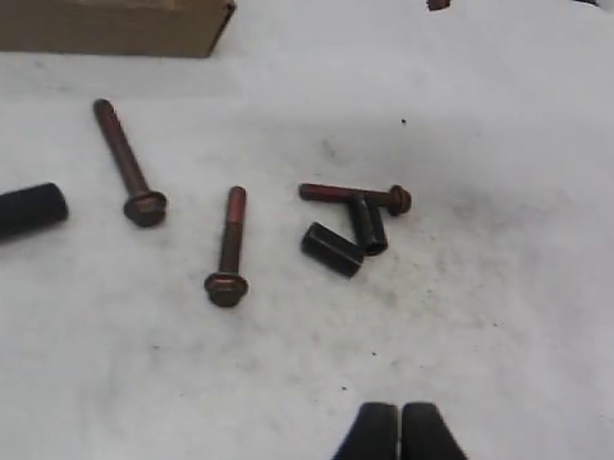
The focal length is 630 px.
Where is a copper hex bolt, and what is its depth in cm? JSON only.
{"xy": [395, 201], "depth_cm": 40.1}
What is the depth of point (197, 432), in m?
0.273
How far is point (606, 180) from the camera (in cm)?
59.6
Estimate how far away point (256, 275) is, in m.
0.329
